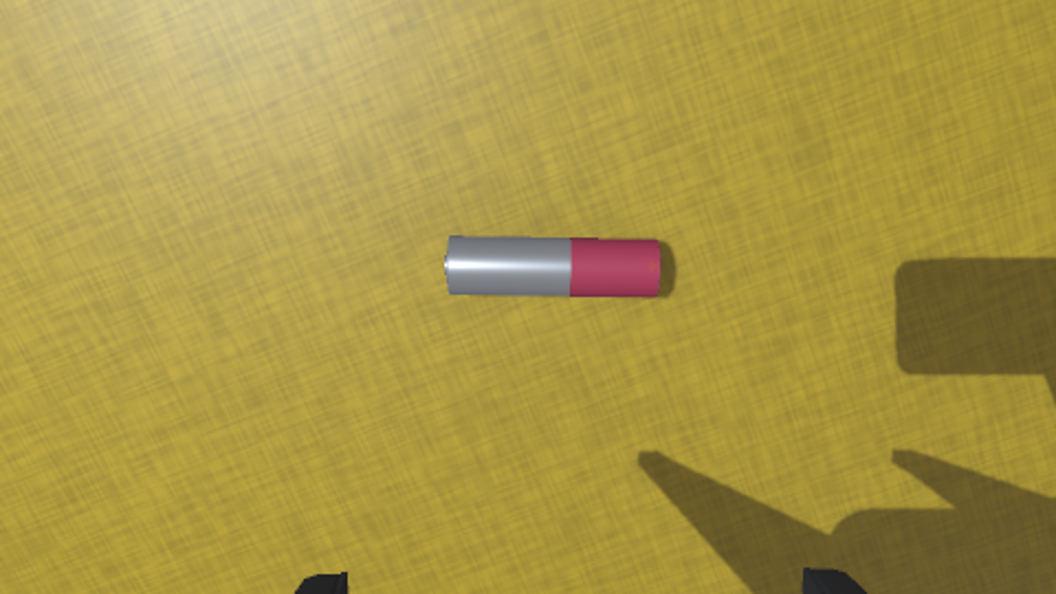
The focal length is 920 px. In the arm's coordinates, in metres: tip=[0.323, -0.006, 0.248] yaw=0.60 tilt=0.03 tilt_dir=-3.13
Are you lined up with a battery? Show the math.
Battery: pixel (553, 267)
Where the gripper would land: (553, 319)
Offset right in the picture ≈ 0.000 m
Offset up in the picture ≈ 0.021 m
Picture right, in the arm's axes = (cos(yaw), sin(yaw)) = (cos(0.60), sin(0.60)) = (0.825, 0.565)
Picture up, in the arm's axes = (-sin(yaw), cos(yaw)) = (-0.565, 0.825)
Move = offset right × picture right + offset up × picture up = 0.000 × (0.825, 0.565) + 0.021 × (-0.565, 0.825) = (-0.012, 0.017) m
Target = tip + move = (0.323, -0.006) + (-0.012, 0.017) = (0.311, 0.011) m
Length of the move = √((-0.012)² + 0.017²) = 0.021 m
Lined up (within 0.02 m)? 0.021 ≥ 0.02, so no
